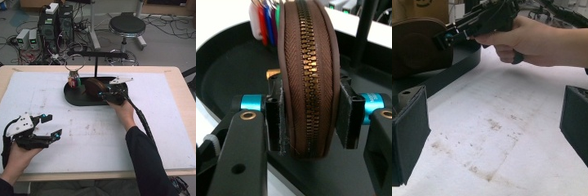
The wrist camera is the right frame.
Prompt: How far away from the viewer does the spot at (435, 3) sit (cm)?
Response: 244.3 cm

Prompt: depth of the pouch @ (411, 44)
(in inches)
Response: 11.6 in

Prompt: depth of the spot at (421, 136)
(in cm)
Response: 9.6 cm

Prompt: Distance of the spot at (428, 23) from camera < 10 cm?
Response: no

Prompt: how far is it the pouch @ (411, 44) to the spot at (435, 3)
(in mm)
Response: 2464 mm

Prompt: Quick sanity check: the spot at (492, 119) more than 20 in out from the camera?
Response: no

